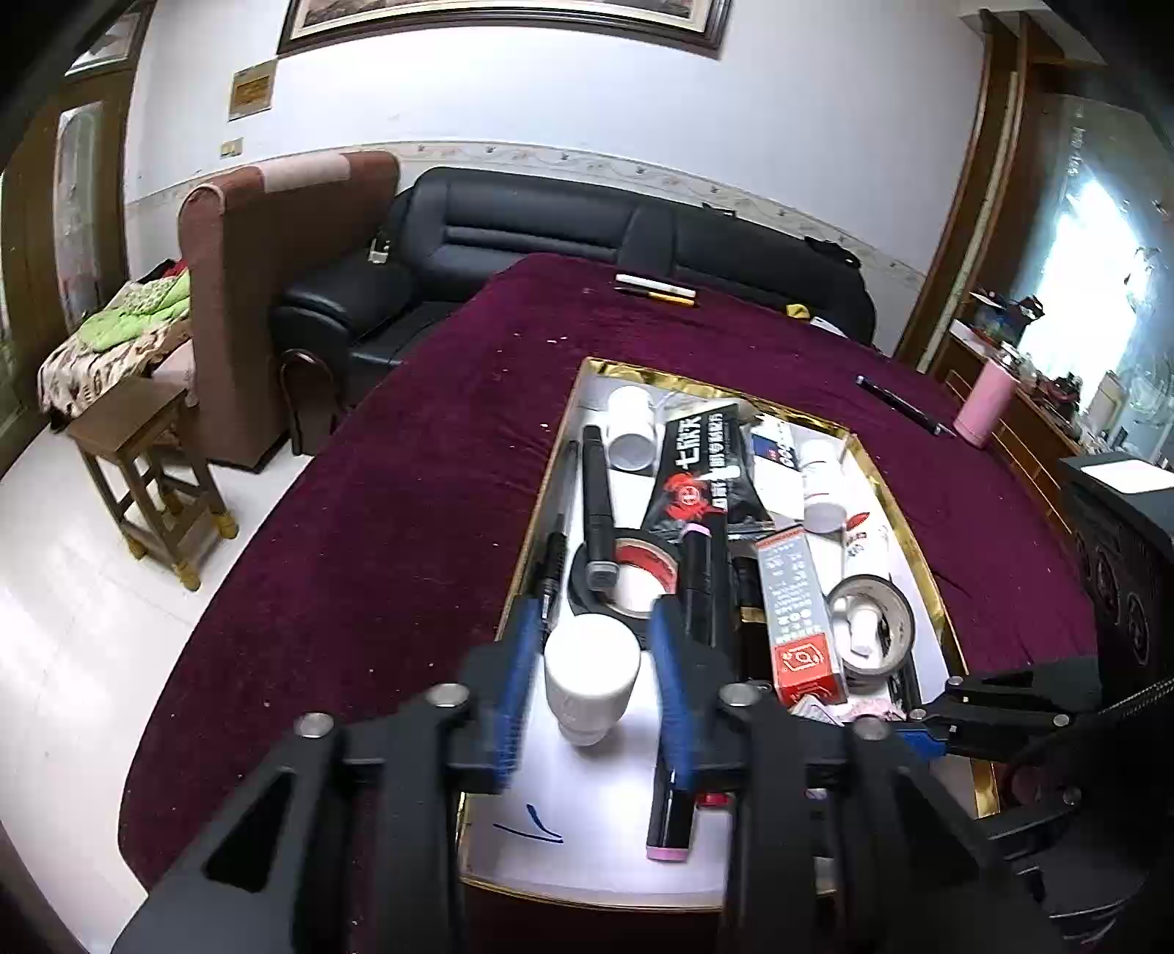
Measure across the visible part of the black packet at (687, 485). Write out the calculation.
True size ~ 5.7 cm
Edge pixels: (651, 497), (749, 467)
Apparent size = sqrt((749 - 651)**2 + (497 - 467)**2) = 102 px
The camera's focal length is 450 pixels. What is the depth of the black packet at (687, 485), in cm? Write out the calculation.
Distance from the camera = focal length * true size / apparent size = 450 * 5.7 / 102 = 25.1 cm
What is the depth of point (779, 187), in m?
1.338
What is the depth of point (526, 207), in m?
1.276
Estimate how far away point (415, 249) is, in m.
1.278
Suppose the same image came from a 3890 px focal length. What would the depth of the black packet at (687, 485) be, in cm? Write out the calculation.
Distance from the camera = focal length * true size / apparent size = 3890 * 5.7 / 102 = 217.4 cm
